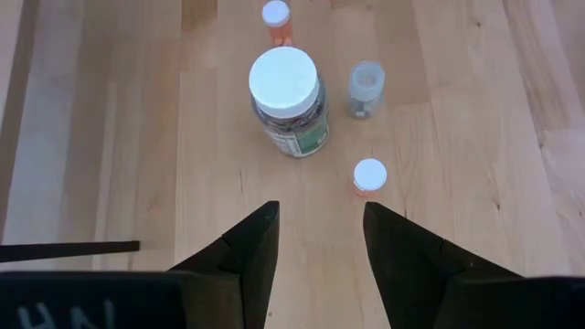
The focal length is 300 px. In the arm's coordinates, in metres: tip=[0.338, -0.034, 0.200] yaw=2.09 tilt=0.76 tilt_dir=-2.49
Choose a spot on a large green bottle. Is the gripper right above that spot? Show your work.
Large green bottle: pixel (288, 100)
Spot straight below the gripper: (332, 264)
Gap right in the image ≈ -0.023 m
Gap up in the image ≈ 0.098 m
Image right, in the arm's axes = (cos(yaw), sin(yaw)) = (cos(2.09), sin(2.09)) = (-0.496, 0.868)
Image up, in the arm's axes = (-sin(yaw), cos(yaw)) = (-0.868, -0.496)
Move = gap right × image right + gap up × image up = -0.023 × (-0.496, 0.868) + 0.098 × (-0.868, -0.496) = (-0.074, -0.069) m
Goal = tip + move = (0.338, -0.034) + (-0.074, -0.069) = (0.264, -0.103) m
Distance to move = √((-0.074)² + (-0.069)²) = 0.101 m
Lined up (within 0.02 m)? 0.101 ≥ 0.02, so no
